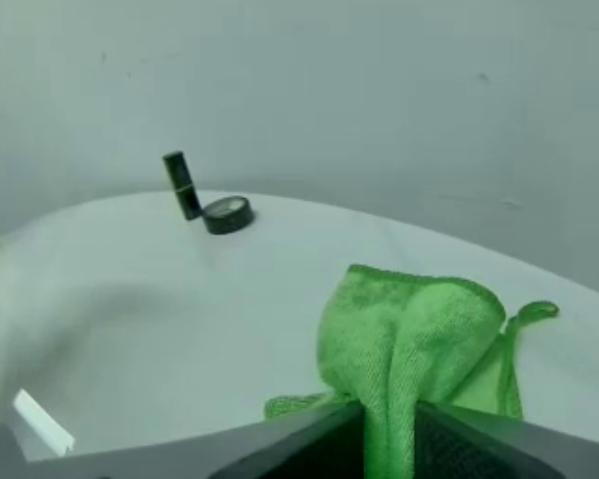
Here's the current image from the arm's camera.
Is a small dark cylinder visible? True or false?
True.

Which one is closer to the lens, pixel column 211, row 191 or pixel column 155, row 256, in this image?
Pixel column 155, row 256.

Give the pixel coordinates of a bright green cloth.
column 403, row 355

